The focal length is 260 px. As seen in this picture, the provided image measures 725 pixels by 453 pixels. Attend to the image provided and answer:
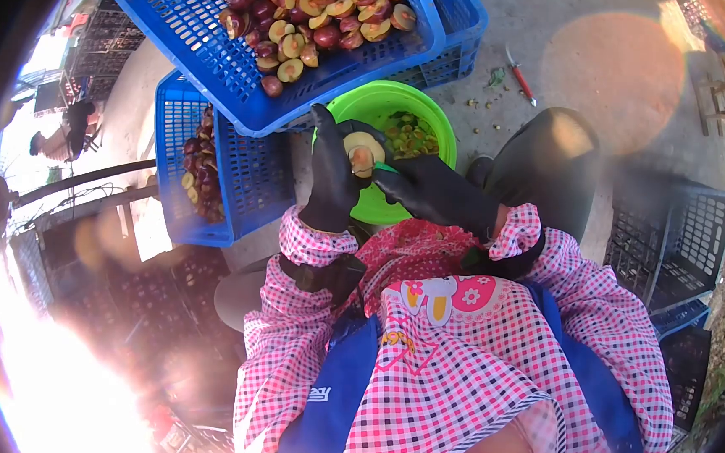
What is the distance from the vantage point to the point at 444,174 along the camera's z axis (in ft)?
0.87

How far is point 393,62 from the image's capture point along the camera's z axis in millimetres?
313

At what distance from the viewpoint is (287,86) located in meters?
0.46

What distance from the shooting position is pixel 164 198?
674 millimetres

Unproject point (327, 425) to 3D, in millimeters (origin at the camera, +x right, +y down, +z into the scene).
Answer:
(-33, 164, 164)

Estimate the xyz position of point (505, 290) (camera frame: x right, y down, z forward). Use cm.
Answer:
(14.4, 6.6, 22.8)

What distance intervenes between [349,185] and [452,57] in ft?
1.18

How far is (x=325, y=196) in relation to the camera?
291 mm

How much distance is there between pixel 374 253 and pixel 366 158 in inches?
8.84

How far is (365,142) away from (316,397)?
0.899 ft

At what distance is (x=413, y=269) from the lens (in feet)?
1.15

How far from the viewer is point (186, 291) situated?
0.82m

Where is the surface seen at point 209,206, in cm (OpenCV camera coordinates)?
(-52.3, -6.8, 76.3)

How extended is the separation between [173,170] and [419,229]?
0.80m

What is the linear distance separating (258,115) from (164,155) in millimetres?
495

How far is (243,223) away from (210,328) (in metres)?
0.58

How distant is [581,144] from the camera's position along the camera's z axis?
0.676ft

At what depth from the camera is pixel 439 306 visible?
10.13 inches
